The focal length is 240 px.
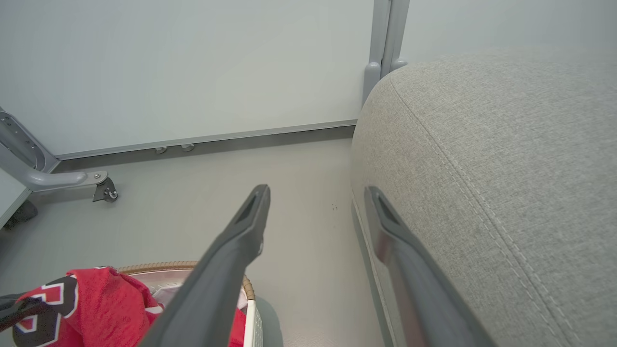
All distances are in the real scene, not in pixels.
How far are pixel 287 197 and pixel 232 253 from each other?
0.57m

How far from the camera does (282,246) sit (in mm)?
552

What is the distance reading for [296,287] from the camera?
1.599 feet

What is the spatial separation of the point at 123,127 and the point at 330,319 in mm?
769

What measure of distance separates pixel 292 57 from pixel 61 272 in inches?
30.72

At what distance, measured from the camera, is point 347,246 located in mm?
540

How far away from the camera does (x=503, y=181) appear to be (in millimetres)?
177

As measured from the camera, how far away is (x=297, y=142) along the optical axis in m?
0.80

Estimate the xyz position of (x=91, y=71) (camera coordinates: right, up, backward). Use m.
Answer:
(-0.548, 0.301, -0.558)

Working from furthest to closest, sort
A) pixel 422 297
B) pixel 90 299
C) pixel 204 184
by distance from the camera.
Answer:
pixel 204 184
pixel 90 299
pixel 422 297

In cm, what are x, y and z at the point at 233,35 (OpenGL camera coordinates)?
(-17.8, 36.0, -53.5)

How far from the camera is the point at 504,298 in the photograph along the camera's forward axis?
0.480ft

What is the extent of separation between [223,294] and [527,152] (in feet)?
0.77

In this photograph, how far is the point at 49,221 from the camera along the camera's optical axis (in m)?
0.66

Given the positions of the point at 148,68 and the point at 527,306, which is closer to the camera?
the point at 527,306

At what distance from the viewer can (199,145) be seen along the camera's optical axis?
0.84m

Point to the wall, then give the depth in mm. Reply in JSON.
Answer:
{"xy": [192, 63], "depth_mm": 571}

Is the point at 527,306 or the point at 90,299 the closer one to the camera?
the point at 527,306
